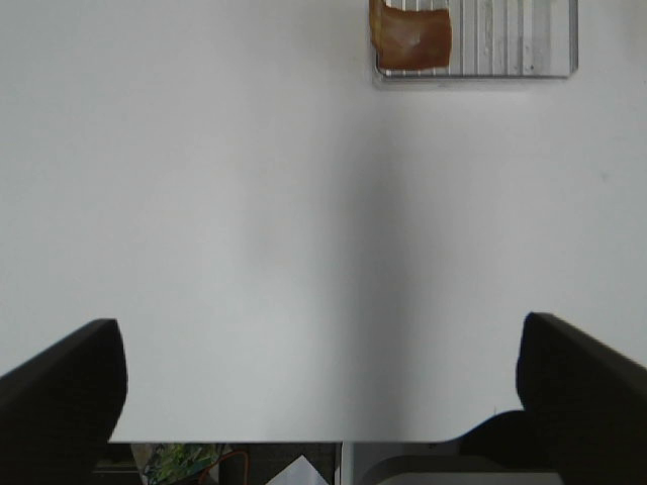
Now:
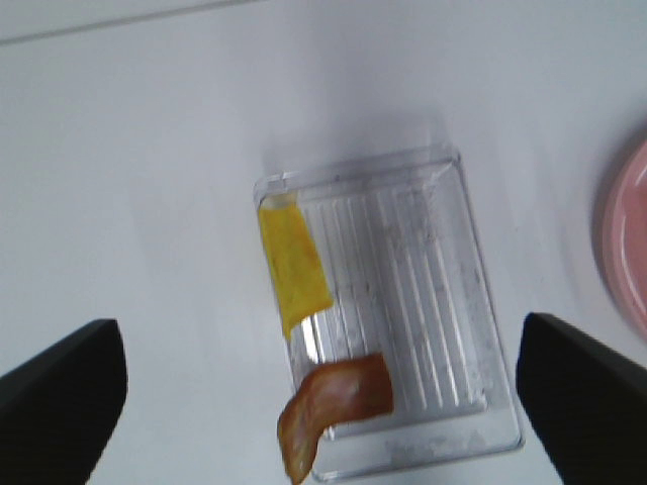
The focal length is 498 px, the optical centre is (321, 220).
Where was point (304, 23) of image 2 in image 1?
out of view
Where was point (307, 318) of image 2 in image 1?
out of view
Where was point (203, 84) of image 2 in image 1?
out of view
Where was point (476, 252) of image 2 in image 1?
out of view
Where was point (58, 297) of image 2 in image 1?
out of view
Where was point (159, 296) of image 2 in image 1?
out of view
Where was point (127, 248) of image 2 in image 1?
out of view
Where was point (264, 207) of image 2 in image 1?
out of view
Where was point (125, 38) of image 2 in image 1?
out of view
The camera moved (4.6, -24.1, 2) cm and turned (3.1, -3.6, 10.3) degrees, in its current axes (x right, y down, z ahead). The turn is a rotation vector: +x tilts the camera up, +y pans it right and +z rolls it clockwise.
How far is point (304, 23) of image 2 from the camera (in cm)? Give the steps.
In image 1: out of view, so can't triangulate
Depth ≈ 36.5 cm
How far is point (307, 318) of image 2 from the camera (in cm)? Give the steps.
In image 1: out of view, so can't triangulate
Depth ≈ 35.3 cm
